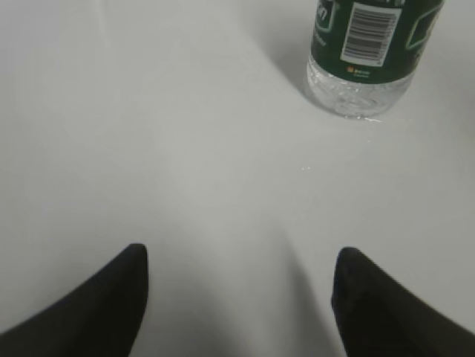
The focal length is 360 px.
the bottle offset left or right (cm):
right: 5.5
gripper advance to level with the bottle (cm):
7.2
